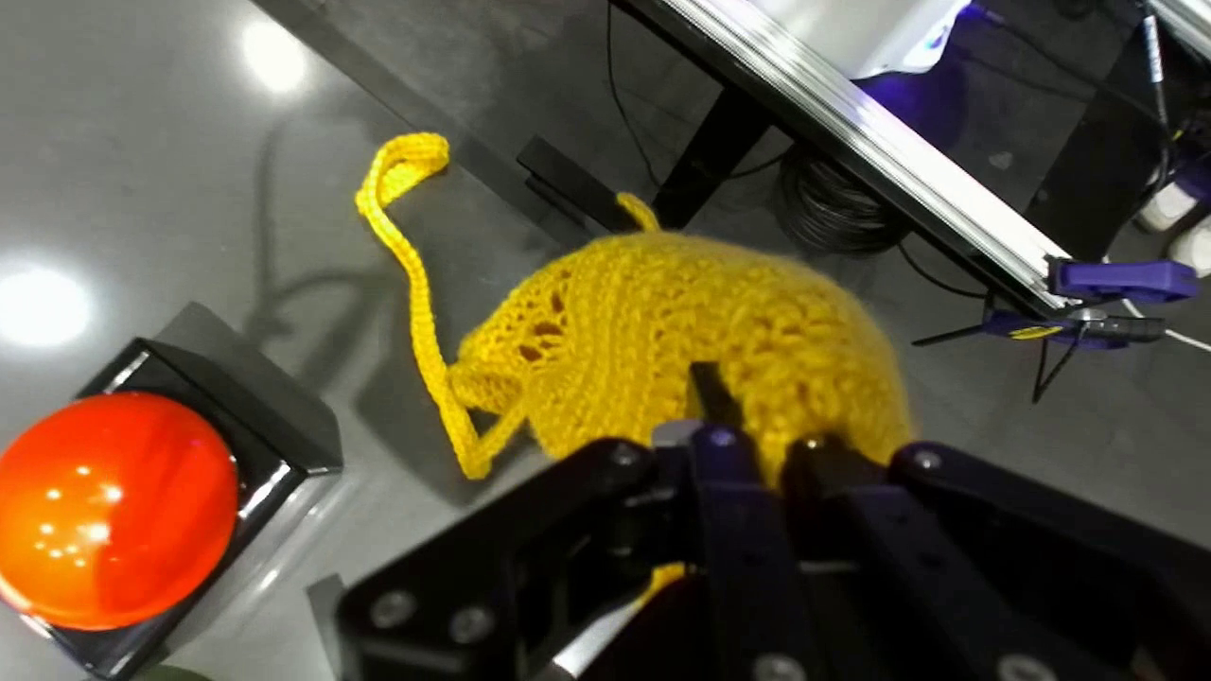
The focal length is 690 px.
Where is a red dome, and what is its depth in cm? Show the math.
Position in the image: (119, 469)
Endpoints: (118, 393), (118, 626)
Apparent size = 626 - 393 = 233 px
Real size ~ 8.6 cm
Depth = focal length * real size / apparent size = 690 * 8.6 / 233 = 25.5 cm
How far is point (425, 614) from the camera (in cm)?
8.5
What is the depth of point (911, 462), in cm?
12.0
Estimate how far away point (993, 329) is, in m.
0.62
